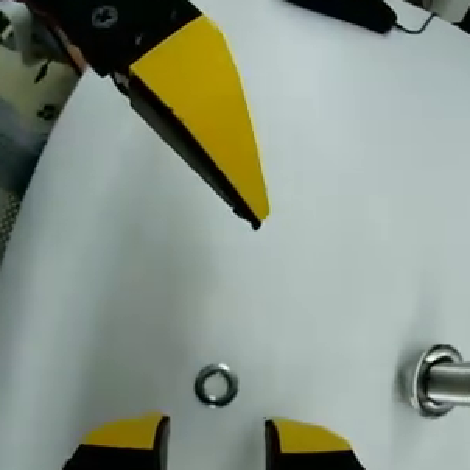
- To keep the small washer located at <217, 369> from colliding with the small silver bolt located at <445, 382>, which sideways direction in the image should it not be moved, right or left?
= right
- If the image were rotated 90 degrees clockwise, would the small washer located at <217, 369> be above or below the small silver bolt located at <445, 382>?
= above
